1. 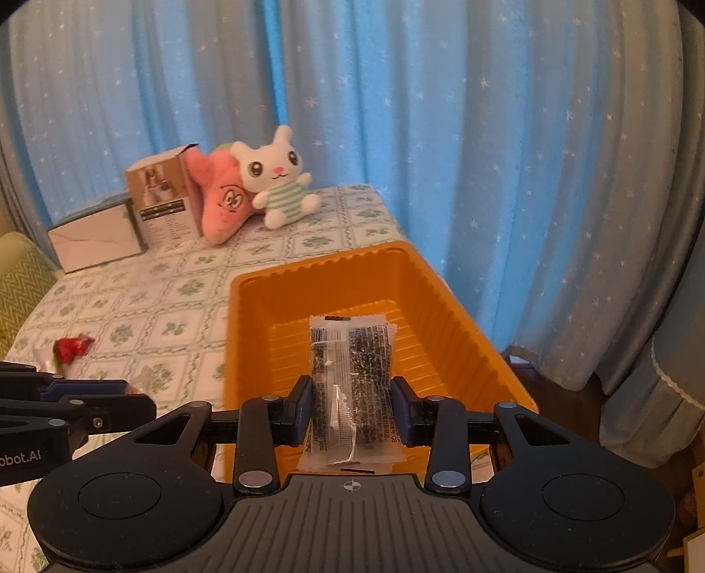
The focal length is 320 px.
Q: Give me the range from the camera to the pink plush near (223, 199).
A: About 58.5 cm.
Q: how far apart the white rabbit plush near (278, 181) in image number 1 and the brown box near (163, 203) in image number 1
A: About 24.9 cm.
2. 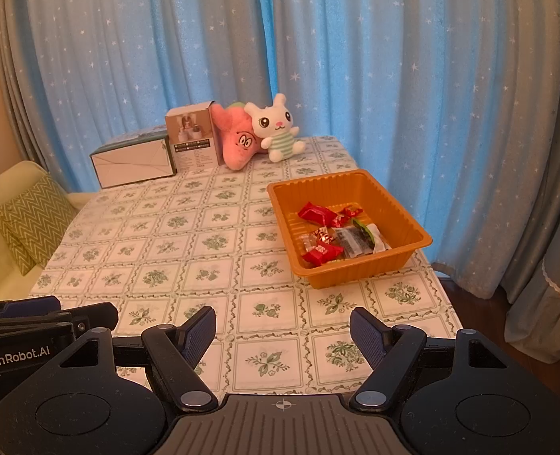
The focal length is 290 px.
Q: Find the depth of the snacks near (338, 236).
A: About 51.0 cm.
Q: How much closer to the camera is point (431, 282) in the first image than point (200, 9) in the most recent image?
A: 51.2 cm.
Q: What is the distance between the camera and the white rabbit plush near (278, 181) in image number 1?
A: About 56.2 cm.
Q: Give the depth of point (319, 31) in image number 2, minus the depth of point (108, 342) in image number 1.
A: 41.0 cm.
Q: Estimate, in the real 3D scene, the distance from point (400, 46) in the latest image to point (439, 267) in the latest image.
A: About 106.3 cm.
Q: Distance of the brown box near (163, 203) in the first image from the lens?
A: About 57.0 cm.
